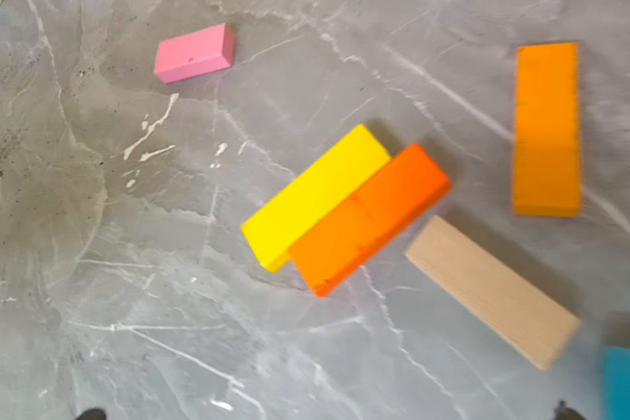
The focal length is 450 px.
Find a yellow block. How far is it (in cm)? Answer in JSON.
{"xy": [357, 155], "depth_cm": 24.8}
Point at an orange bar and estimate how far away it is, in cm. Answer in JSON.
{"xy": [410, 183], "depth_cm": 23.2}
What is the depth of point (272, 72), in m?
0.318
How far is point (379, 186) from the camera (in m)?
0.237
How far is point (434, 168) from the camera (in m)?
0.232
